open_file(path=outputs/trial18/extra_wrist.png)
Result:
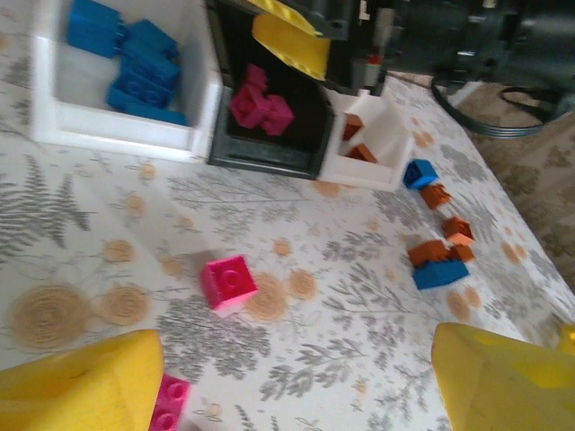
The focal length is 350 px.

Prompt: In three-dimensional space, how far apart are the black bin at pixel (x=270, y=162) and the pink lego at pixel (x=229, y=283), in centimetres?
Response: 12.6 centimeters.

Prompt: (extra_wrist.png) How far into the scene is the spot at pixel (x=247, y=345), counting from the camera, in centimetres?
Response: 26.1 centimeters.

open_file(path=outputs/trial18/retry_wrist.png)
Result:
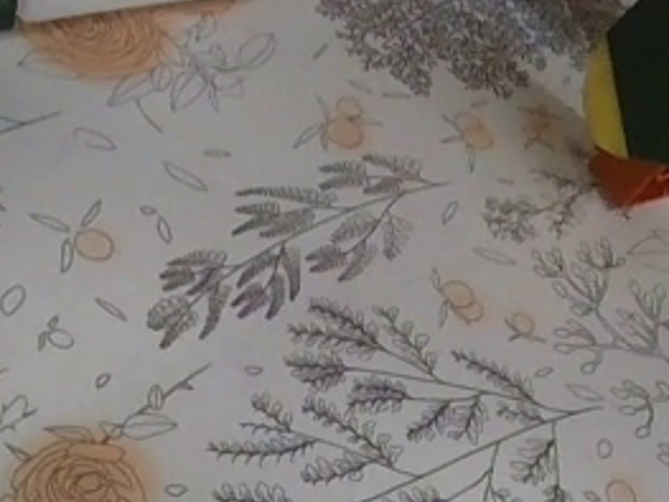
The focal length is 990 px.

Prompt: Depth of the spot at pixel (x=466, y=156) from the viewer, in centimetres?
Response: 31.3 centimeters.

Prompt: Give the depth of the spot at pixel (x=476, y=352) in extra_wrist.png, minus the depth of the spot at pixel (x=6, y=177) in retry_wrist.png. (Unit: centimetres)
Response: -17.1 centimeters.

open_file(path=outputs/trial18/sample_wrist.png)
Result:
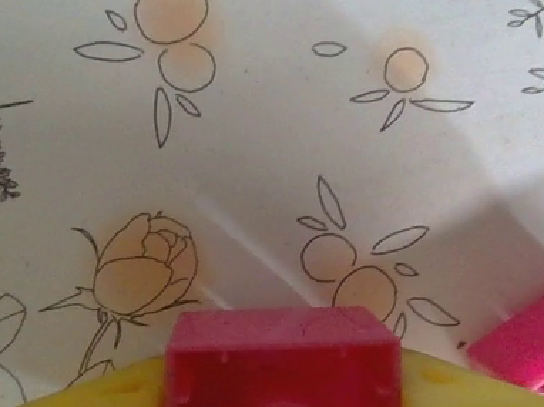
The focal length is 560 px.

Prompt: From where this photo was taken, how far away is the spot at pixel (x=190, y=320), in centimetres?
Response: 9.0 centimeters.

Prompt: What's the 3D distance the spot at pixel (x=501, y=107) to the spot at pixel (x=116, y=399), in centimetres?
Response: 8.2 centimeters.

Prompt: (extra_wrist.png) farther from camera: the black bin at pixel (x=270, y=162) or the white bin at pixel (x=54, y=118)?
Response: The black bin.

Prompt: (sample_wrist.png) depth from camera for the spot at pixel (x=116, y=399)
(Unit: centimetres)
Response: 7.6 centimeters.

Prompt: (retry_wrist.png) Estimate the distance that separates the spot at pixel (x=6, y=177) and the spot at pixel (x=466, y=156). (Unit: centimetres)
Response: 13.9 centimeters.

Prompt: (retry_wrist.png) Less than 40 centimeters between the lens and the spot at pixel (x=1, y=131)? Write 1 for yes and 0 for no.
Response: 1

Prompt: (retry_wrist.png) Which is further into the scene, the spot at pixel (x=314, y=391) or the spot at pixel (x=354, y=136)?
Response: The spot at pixel (x=354, y=136).

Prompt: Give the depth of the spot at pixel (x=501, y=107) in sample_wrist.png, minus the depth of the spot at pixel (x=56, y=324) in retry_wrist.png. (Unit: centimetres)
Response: -12.2 centimeters.

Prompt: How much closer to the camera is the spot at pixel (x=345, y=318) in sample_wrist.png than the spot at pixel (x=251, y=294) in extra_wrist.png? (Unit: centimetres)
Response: 17.4 centimeters.

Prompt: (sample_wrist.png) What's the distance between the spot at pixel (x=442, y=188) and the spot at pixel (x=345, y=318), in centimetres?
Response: 3.1 centimeters.

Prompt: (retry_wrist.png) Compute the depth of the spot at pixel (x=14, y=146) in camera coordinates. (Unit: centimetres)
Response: 25.0 centimeters.

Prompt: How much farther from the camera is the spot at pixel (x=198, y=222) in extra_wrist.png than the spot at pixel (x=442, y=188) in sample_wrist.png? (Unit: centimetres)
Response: 19.3 centimeters.

